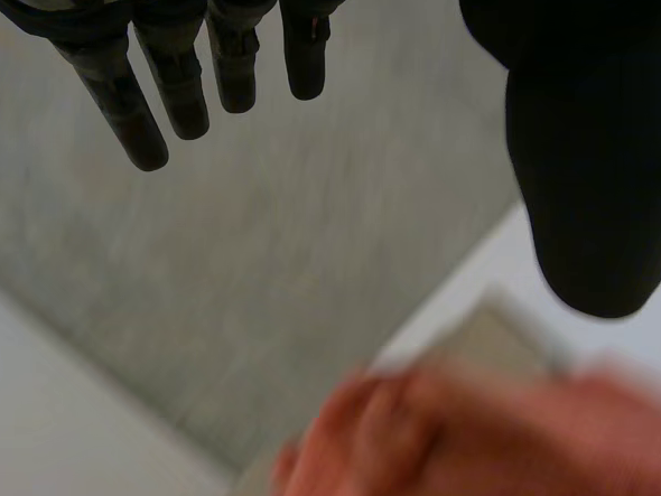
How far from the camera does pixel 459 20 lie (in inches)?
23.22

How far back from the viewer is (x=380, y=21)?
1.867 ft

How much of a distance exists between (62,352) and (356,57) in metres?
0.51

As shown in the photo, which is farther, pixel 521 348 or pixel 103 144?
pixel 103 144

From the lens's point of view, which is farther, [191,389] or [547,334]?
[191,389]

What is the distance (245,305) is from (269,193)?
146 millimetres

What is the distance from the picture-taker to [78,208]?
1.683ft

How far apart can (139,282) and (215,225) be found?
0.12 metres

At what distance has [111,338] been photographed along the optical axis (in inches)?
20.91

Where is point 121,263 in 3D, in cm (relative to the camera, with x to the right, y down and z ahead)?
(-25.4, 1.9, 52.7)

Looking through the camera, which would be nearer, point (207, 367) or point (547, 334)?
point (547, 334)

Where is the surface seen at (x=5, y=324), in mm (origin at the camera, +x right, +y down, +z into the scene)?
(-370, 87, 484)

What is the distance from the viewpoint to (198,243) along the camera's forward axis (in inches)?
21.41

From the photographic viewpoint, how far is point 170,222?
0.54 m

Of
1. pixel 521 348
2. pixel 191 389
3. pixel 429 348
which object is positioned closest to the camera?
pixel 521 348

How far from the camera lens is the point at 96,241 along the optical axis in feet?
1.71

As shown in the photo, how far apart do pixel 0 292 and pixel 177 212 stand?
22.4cm

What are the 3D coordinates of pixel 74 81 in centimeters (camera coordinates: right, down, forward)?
(-29.5, -19.2, 50.0)

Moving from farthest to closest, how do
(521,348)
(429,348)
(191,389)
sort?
(191,389), (429,348), (521,348)

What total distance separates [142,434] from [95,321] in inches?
5.82

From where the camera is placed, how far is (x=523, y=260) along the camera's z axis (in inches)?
19.69

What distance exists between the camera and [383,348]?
60.0cm

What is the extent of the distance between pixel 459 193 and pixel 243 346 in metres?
0.36
